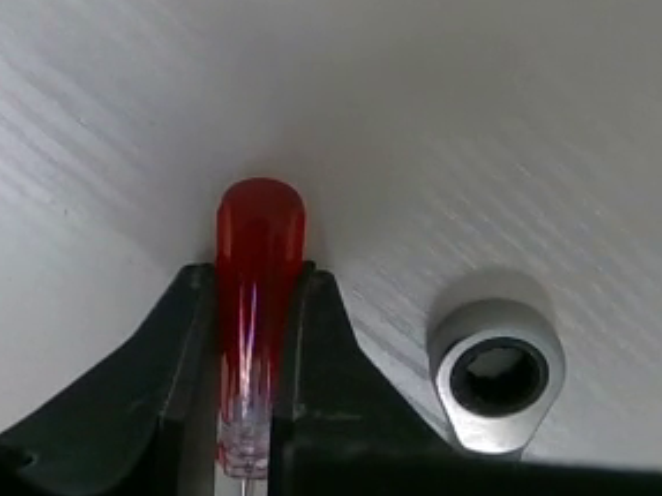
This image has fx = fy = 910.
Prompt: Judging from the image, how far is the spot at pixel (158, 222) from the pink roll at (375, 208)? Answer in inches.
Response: Pink roll not visible.

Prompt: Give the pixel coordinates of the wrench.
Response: (497, 374)

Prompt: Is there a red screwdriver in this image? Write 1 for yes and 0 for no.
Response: 1

